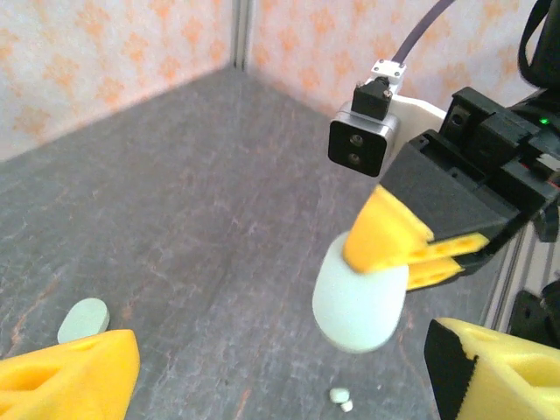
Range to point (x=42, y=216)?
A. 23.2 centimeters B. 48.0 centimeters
B.

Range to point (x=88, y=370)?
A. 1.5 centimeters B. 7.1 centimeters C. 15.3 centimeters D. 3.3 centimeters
B.

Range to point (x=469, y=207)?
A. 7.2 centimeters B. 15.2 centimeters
B.

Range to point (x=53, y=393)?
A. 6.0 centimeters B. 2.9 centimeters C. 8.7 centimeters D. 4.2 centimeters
A.

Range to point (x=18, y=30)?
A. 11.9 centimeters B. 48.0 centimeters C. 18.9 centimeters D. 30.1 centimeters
B.

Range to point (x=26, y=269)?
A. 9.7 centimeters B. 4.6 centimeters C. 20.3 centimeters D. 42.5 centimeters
D.

